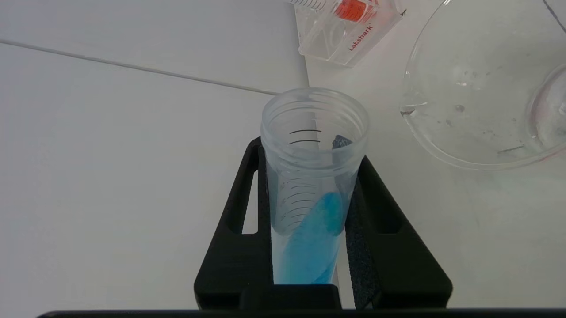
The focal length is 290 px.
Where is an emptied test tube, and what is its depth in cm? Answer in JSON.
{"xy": [313, 208], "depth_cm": 10.1}
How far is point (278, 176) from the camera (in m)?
0.099
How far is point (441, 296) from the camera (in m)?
0.062
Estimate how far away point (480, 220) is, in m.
0.211
